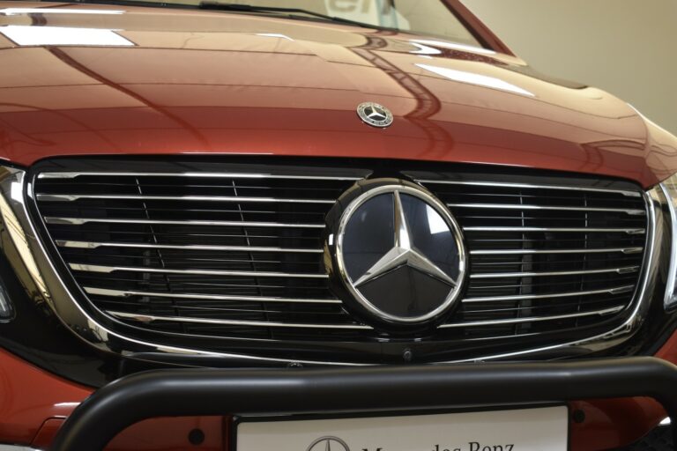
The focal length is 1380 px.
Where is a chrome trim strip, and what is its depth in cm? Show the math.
Location: (186, 174)
Edges: (38, 174), (360, 177)
Span in the image = √((360 − 38)² + (177 − 174)²) = 322 px
Actual span ≈ 47.2 cm
Distance = focal length × actual span ÷ span in the image = 1380 × 47.2 ÷ 322 = 202.3 cm
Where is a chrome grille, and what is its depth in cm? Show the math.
Location: (280, 270)
Edges: (47, 235), (642, 262)
Span in the image = √((642 − 47)² + (262 − 235)²) = 596 px
Actual span ≈ 91.5 cm
Distance = focal length × actual span ÷ span in the image = 1380 × 91.5 ÷ 596 = 211.9 cm
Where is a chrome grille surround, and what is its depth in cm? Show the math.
Location: (360, 328)
Edges: (47, 244), (637, 292)
Span in the image = √((637 − 47)² + (292 − 244)²) = 592 px
Actual span ≈ 95.1 cm
Distance = focal length × actual span ÷ span in the image = 1380 × 95.1 ÷ 592 = 221.7 cm
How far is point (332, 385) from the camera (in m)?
1.918
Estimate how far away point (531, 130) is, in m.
2.315
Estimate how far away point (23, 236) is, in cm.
199.3
